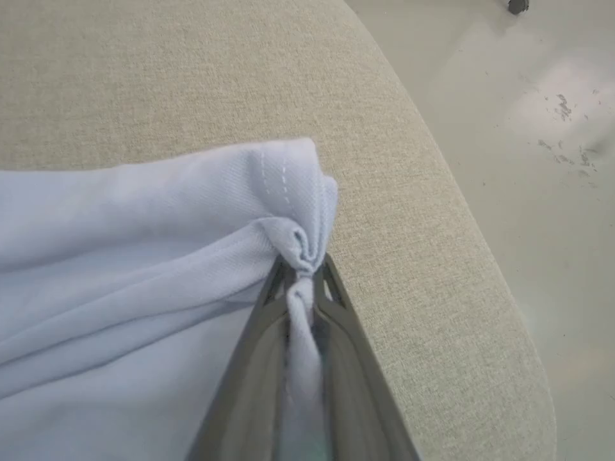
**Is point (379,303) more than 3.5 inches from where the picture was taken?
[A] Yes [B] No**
[A] Yes

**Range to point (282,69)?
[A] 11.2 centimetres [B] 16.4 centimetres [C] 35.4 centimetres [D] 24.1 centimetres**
[D] 24.1 centimetres

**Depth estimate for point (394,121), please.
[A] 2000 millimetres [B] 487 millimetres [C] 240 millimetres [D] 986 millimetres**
[C] 240 millimetres

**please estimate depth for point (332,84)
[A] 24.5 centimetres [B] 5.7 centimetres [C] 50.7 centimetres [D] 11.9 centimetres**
[A] 24.5 centimetres

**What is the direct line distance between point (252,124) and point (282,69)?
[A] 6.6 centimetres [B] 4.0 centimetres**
[A] 6.6 centimetres

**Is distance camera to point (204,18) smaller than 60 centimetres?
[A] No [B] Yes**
[B] Yes

